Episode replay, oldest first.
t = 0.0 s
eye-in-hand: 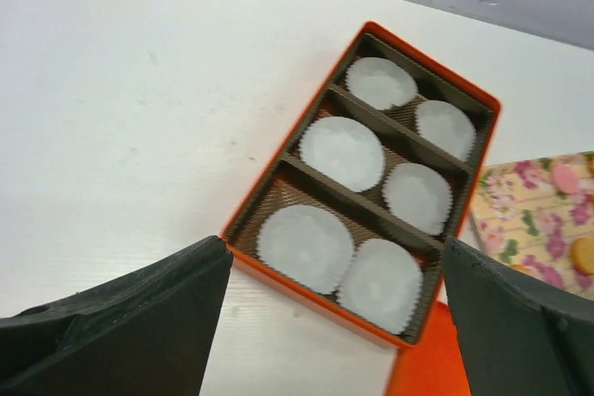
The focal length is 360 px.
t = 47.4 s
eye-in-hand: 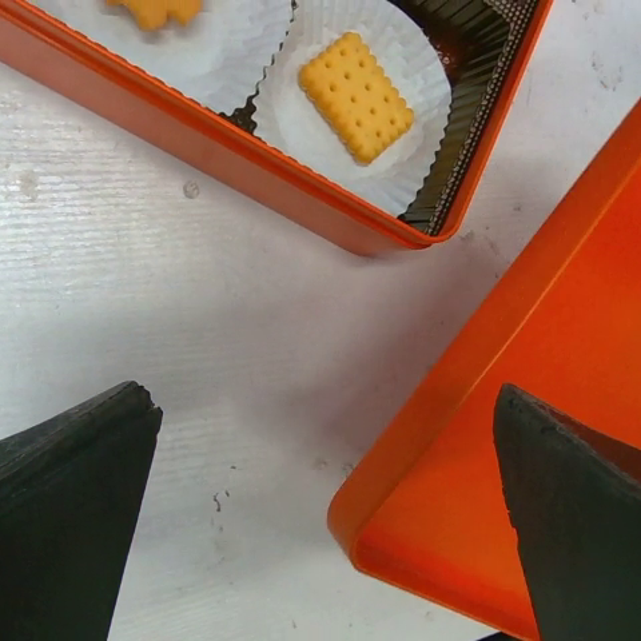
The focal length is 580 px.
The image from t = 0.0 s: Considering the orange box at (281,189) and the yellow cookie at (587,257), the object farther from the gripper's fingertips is the yellow cookie.
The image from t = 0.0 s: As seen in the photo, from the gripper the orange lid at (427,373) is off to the right.
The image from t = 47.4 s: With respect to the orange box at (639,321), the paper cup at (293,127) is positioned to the left in the frame.
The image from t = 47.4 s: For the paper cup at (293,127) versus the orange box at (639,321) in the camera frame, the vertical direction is up.
